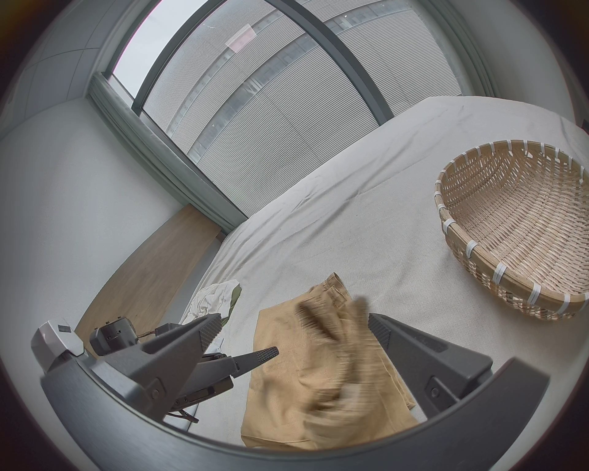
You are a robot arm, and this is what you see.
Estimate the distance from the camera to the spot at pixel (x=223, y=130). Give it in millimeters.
approx. 1023 mm
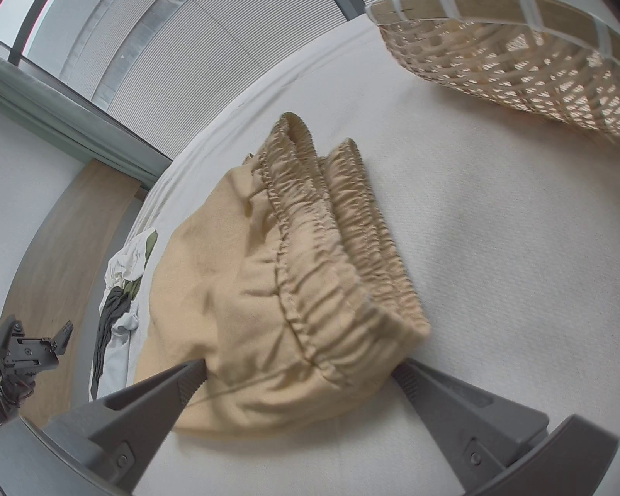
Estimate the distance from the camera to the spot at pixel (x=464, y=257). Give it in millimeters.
approx. 77 mm
